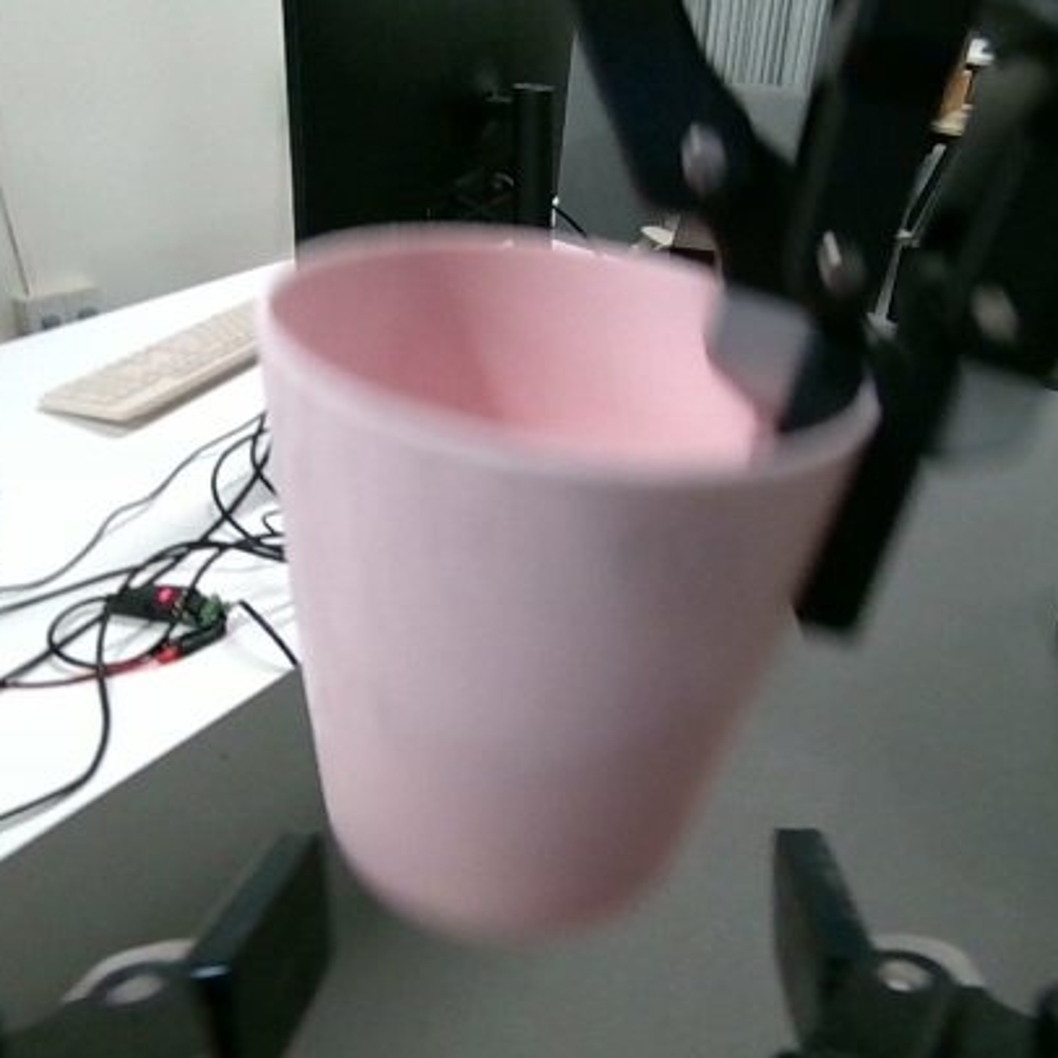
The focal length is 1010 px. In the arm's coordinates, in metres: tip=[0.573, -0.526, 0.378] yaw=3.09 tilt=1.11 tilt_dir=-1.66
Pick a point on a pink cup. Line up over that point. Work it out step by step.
Pink cup: pixel (551, 532)
Where the gripper would land: (552, 913)
Error right in the image ≈ -0.003 m
Error up in the image ≈ -0.008 m (as if seen from straight overhead; perspective puts the point's pixel above the landing spot)
Image right, in the arm's axes = (cos(yaw), sin(yaw)) = (cos(3.09), sin(3.09)) = (-0.999, 0.052)
Image up, in the arm's axes = (-sin(yaw), cos(yaw)) = (-0.052, -0.999)
Move = error right * image right + error up * image up = -0.003 * (-0.999, 0.052) + (-0.008) * (-0.052, -0.999) = (0.003, 0.008) m
Goal = tip + move = (0.573, -0.526) + (0.003, 0.008) = (0.576, -0.518) m
Length of the move = sqrt(0.003^2 + 0.008^2) = 0.009 m
Lined up before the move (within 0.02 m)? 0.009 < 0.02, so yes
